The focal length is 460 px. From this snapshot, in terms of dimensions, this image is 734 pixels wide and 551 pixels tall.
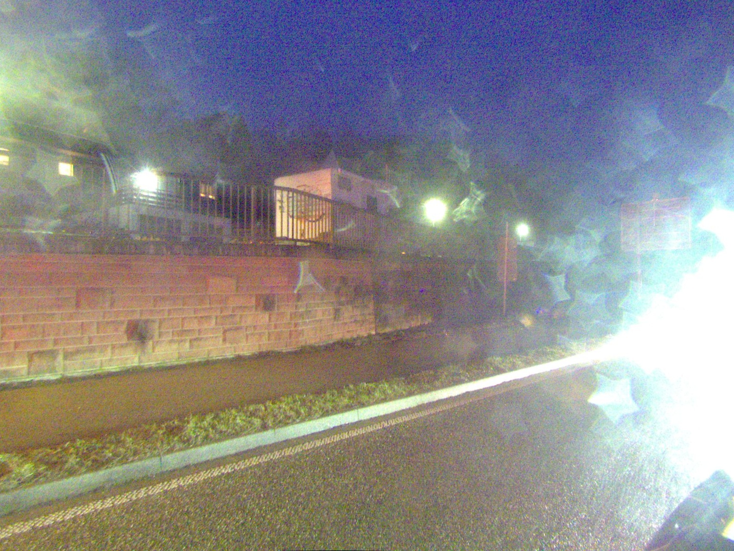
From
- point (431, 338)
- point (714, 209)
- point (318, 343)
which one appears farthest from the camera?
point (714, 209)

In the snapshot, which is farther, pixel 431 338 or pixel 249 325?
pixel 431 338

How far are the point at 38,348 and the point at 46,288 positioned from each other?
2.33ft

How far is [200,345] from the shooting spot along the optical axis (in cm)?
669

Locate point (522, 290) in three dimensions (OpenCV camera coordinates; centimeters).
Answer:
(923, 88, 2792)

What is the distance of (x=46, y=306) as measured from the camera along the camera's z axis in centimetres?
539

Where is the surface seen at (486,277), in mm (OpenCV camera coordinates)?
(5237, 83, 20532)

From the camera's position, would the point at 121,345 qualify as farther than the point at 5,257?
Yes

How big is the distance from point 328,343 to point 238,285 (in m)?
2.21

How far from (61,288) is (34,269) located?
0.37 m

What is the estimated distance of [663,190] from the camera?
25090 millimetres

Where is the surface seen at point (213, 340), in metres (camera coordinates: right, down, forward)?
(-2.37, 0.96, 6.88)

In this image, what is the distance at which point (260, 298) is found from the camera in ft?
24.4

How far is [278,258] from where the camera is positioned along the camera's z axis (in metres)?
7.71

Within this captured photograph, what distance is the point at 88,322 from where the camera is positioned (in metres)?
5.69

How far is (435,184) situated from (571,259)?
22.9 m

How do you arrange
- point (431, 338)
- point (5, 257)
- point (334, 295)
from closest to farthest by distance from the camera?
point (5, 257), point (334, 295), point (431, 338)

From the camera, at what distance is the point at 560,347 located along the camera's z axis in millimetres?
8612

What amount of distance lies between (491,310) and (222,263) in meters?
15.8

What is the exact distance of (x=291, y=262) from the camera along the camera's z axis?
311 inches

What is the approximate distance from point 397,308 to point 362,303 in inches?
75.6

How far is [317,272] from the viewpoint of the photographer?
339 inches
